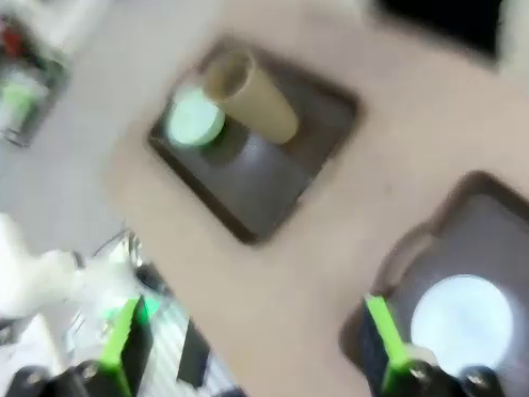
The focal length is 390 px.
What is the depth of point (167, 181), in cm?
75.1
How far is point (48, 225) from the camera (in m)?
2.728
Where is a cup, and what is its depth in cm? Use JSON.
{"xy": [255, 107], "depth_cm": 51.6}
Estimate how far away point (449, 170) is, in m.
0.460
